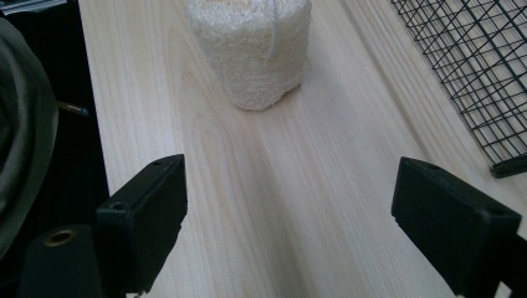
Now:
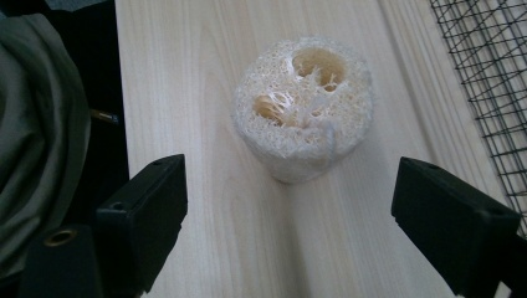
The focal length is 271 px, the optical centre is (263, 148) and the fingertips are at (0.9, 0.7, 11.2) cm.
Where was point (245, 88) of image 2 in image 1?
out of view
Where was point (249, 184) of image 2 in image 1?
[217, 119]
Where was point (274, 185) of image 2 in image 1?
[241, 116]
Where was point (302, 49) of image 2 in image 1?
out of view
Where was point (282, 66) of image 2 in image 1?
out of view
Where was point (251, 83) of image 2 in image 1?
out of view
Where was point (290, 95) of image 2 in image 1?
out of view
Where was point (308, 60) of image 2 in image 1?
out of view
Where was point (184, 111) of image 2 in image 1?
[149, 63]
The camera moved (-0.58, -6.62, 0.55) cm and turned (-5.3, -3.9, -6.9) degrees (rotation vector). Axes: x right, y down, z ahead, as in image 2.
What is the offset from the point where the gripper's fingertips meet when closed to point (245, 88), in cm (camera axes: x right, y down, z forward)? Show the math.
Match in image 1: out of view, so can't triangulate
Estimated depth ≈ 11.8 cm
Right of the camera = (x − centre x) × depth ÷ focal length = (245 − 263) × 11.8 ÷ 271 = -0.8 cm
Down from the camera = (y − centre y) × depth ÷ focal length = (88 − 148) × 11.8 ÷ 271 = -2.6 cm
Offset = (right, down, depth) − fingertips = (-0.8, -2.6, 11.8) − (0.9, 0.7, 11.2) = (-1.7, -3.3, 0.6) cm
Would closing now pinch that exact spot? no
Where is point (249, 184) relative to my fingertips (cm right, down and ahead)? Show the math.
Match in image 1: (217, 119)
Lens distortion: small
With the camera's turn undone = (217, 119) rotated by (5.3, 3.9, 6.9) degrees = (241, 89)
Shift in y = 89 − 184 = -95 px
Pixels from centre = 89 − 148 = -59 px
Depth = (focal length × move down − pixels from centre × move ahead) ÷ shift = (271 × (-6.62) − (-59) × 0.55) ÷ (-95) = (-1794.02 − (-32.45)) ÷ (-95) = -1761.57 ÷ (-95) = 18.5 cm
Right of the camera = (x − centre x) × depth ÷ focal length = (249 − 263) × 18.5 ÷ 271 = -1.0 cm
Down from the camera = (y − centre y) × depth ÷ focal length = (184 − 148) × 18.5 ÷ 271 = 2.5 cm
Offset = (right, down, depth) − fingertips = (-1.0, 2.5, 18.5) − (0.9, 0.7, 11.2) = (-1.9, 1.8, 7.3) cm
Would closing now pinch that exact spot? no
